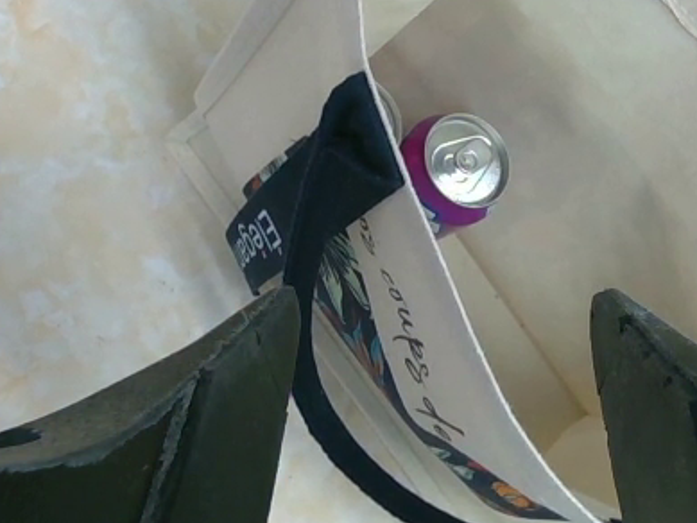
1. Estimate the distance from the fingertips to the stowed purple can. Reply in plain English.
The stowed purple can sits 234 mm from the gripper's fingertips.
